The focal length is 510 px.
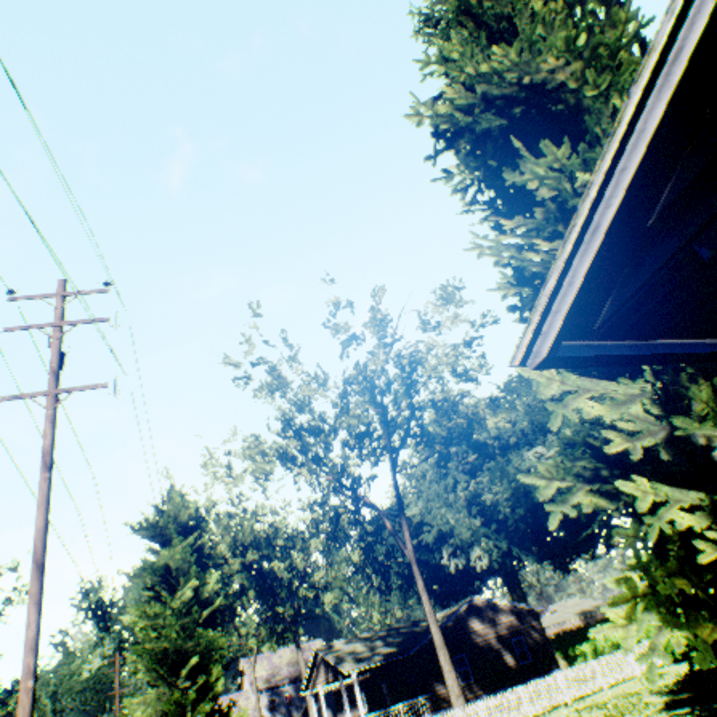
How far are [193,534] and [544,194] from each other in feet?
92.6

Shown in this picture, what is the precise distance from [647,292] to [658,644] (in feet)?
23.8

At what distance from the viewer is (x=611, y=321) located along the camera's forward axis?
3.96m

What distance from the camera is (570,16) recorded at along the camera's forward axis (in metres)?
11.7

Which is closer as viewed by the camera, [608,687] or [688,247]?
[688,247]

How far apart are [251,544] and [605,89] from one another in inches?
2012

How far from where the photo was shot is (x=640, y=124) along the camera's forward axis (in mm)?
3064

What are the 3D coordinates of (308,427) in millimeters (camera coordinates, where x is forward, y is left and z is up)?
(32766, 3159, -4314)

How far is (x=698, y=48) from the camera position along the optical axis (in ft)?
9.13

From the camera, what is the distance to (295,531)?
56.4 metres

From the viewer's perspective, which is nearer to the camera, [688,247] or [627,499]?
[688,247]

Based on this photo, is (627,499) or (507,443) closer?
(627,499)

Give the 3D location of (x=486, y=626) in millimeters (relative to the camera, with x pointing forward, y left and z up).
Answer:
(37437, -9093, -18908)

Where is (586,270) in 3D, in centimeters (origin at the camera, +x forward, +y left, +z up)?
(347, -154, 60)

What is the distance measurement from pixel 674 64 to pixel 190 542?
31675mm

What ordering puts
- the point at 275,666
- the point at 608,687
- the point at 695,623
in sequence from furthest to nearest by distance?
the point at 275,666, the point at 608,687, the point at 695,623

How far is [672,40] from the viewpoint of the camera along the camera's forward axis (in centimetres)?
284

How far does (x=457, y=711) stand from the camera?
1029 inches

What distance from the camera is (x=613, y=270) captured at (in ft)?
12.3

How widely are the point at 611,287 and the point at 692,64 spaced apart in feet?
4.97

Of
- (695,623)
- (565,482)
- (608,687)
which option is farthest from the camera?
(608,687)

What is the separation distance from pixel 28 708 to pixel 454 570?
4419 cm

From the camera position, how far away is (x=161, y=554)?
2989 cm
